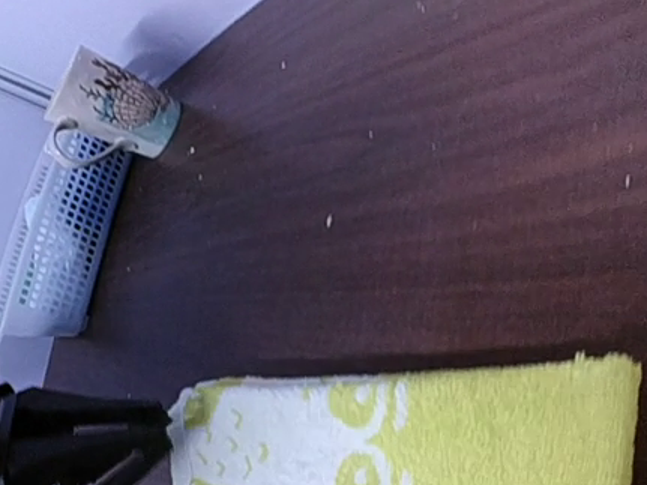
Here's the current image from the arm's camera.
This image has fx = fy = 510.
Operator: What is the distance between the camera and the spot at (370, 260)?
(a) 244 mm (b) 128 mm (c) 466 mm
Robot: (a) 244 mm
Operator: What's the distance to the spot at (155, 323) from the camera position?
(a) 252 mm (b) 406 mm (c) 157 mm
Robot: (b) 406 mm
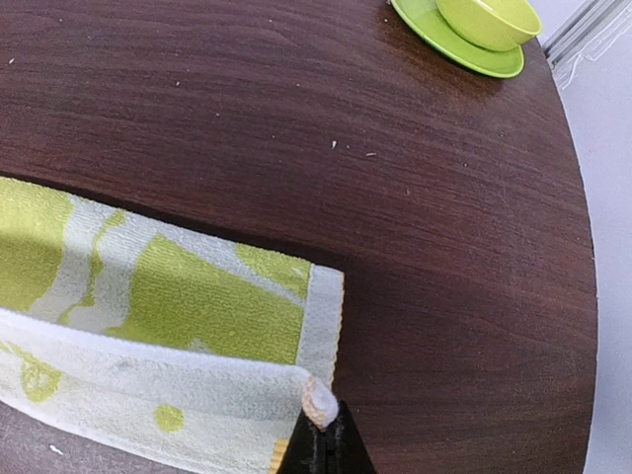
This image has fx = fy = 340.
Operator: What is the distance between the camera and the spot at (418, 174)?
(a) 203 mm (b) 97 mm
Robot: (a) 203 mm
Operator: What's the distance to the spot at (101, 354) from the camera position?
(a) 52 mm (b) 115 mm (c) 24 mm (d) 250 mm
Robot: (b) 115 mm
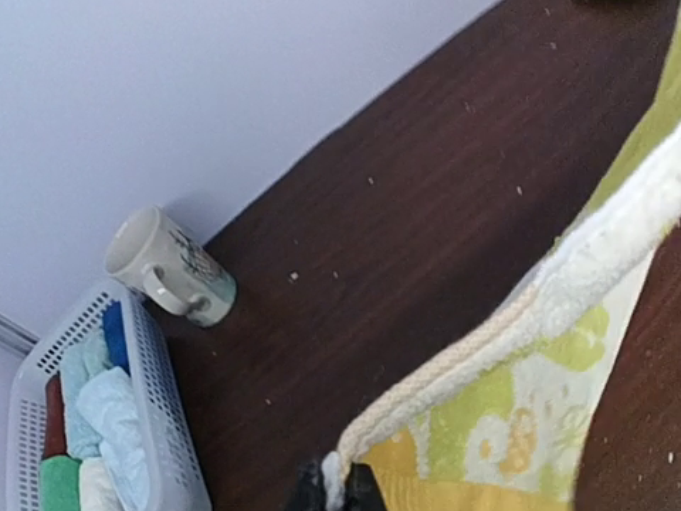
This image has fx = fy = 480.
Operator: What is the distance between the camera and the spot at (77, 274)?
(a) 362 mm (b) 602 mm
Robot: (b) 602 mm
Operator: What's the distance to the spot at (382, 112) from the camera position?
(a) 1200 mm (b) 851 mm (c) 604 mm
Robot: (c) 604 mm
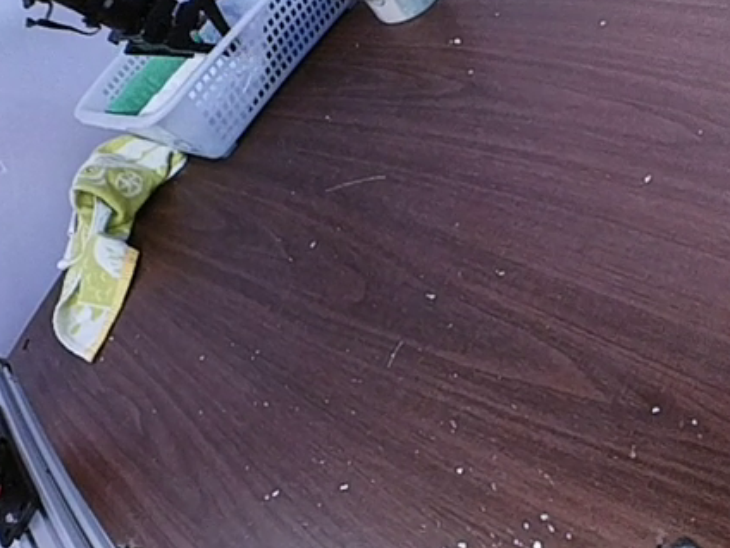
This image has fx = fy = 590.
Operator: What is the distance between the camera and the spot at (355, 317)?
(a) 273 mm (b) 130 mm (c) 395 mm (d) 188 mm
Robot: (c) 395 mm
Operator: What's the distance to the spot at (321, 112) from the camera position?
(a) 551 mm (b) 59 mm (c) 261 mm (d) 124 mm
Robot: (a) 551 mm
